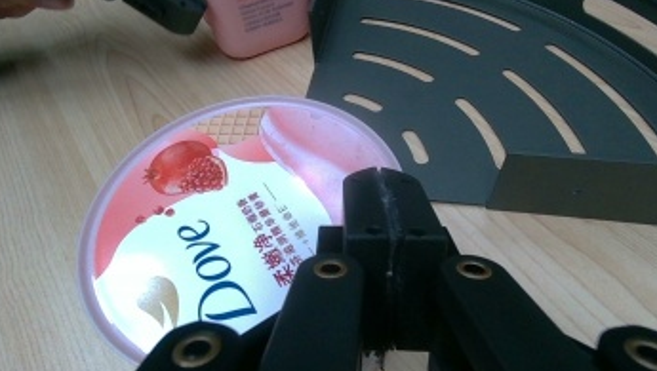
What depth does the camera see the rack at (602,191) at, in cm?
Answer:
Looks like 17.1cm.
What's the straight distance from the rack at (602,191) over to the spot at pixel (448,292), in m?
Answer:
Best guess: 0.141m.
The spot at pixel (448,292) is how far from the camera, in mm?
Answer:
Estimated at 68mm.
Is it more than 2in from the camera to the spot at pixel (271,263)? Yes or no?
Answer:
Yes
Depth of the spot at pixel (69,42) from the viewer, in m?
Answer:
Approximately 0.315m.
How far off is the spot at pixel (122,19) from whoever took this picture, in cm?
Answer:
That's 32.8cm.
